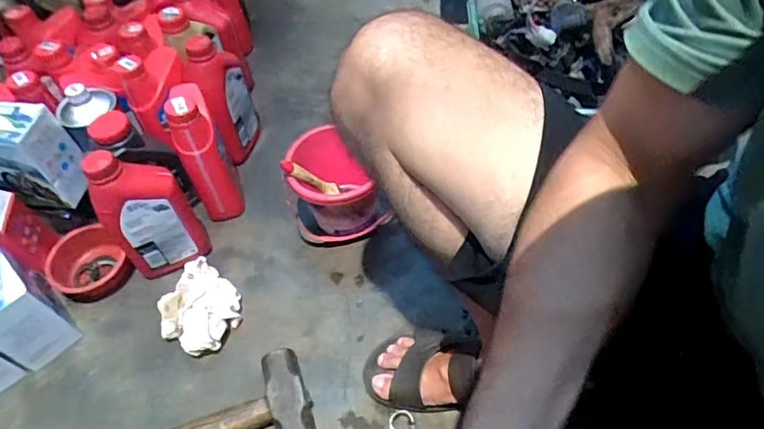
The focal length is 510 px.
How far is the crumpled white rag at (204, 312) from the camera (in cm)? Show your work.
Endpoints: (215, 267), (163, 338)
True size ≈ 12.7 cm
Apparent size = √((215 − 163)² + (338 − 267)²) = 88 px
Depth = focal length × true size / apparent size = 510 × 12.7 / 88 = 73.6 cm
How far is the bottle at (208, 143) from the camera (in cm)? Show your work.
Endpoints: (171, 88), (233, 219)
True size ≈ 22.7 cm
Apparent size = √((233 − 171)² + (219 − 88)²) = 145 px
Depth = focal length × true size / apparent size = 510 × 22.7 / 145 = 79.8 cm
